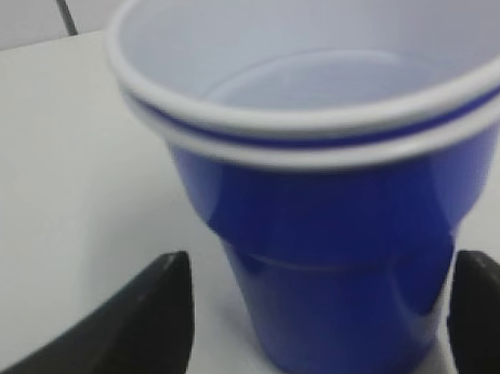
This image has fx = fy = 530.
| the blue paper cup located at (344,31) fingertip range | 6 centimeters |
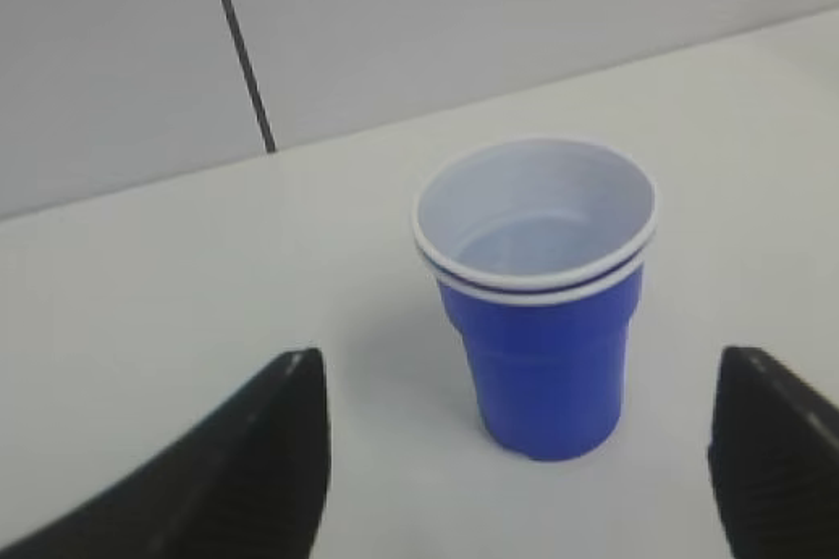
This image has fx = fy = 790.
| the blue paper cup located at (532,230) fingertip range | 15 centimeters |
